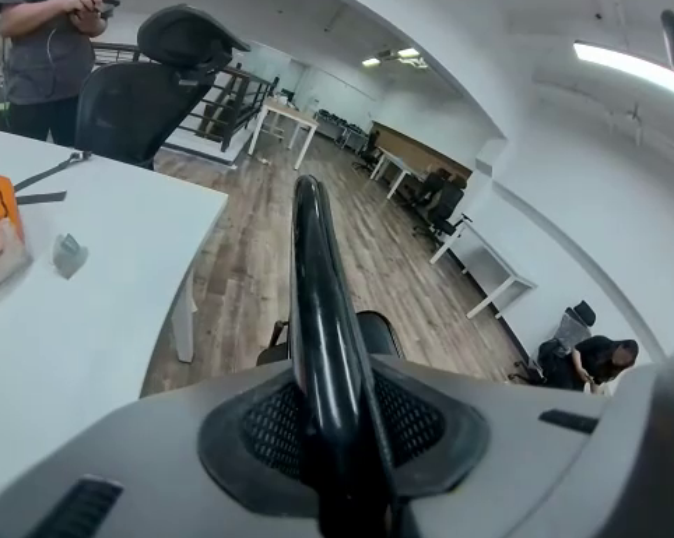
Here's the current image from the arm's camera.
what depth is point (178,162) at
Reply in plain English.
Point (178,162) has a depth from the camera of 1.64 meters.

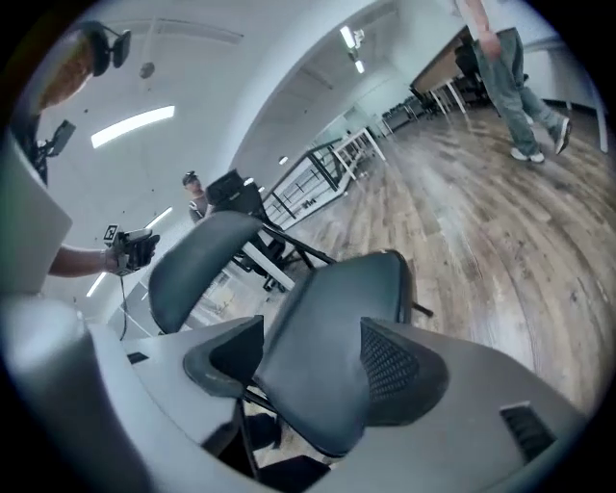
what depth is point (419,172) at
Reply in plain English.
Point (419,172) has a depth from the camera of 1.25 meters.

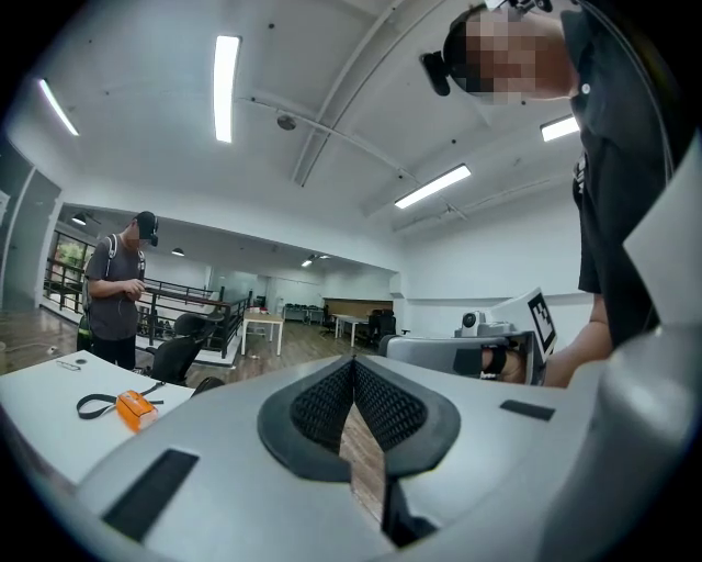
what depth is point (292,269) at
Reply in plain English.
Point (292,269) has a depth from the camera of 6.11 meters.

